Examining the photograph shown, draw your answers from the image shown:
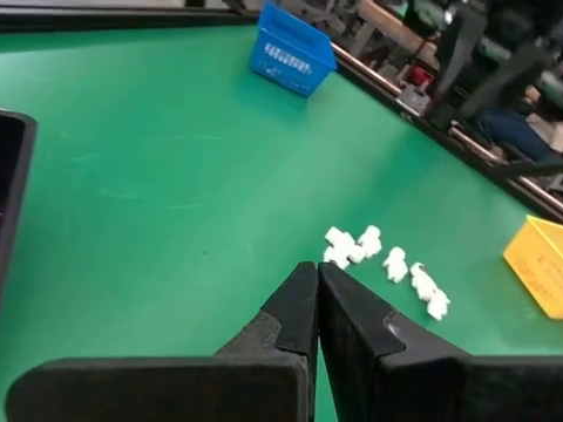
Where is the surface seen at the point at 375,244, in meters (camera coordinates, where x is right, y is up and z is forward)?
(0.086, -0.030, 0.344)

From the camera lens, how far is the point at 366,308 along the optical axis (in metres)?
0.075

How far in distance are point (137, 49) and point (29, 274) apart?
31.2 cm

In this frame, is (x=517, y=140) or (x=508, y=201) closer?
(x=508, y=201)

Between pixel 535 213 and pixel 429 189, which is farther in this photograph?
pixel 535 213

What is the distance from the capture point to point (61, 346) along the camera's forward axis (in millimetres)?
169

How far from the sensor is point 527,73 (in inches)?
12.82

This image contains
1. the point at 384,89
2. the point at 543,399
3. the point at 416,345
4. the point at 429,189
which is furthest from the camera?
the point at 384,89

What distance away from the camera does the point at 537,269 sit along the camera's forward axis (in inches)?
16.93

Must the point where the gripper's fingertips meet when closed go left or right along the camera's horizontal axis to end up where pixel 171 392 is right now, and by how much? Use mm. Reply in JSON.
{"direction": "left", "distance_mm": 21}

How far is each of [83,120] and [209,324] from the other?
0.627 feet

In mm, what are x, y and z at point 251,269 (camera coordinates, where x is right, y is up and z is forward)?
(-20, -40, 259)

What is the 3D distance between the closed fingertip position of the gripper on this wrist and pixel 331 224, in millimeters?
237

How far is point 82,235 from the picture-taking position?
0.715ft

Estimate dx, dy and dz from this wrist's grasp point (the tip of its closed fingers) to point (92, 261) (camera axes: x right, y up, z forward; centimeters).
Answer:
(-11.5, -0.8, 9.9)

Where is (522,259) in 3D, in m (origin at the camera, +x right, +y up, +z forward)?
(0.287, -0.058, 0.447)

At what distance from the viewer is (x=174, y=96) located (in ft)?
1.245

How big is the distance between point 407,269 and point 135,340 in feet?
0.815

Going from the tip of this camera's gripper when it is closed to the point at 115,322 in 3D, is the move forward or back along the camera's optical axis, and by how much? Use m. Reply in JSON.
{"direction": "forward", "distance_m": 0.080}

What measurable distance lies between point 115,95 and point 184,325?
0.229m

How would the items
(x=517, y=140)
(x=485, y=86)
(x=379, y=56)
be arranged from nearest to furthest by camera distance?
(x=485, y=86)
(x=517, y=140)
(x=379, y=56)

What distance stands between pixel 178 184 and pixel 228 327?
122mm

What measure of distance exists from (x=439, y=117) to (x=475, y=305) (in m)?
0.434

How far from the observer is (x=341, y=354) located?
0.252 ft

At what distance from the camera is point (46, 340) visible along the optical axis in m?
0.169

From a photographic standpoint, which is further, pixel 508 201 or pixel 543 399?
pixel 508 201

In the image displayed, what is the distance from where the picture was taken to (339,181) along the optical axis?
0.413 meters
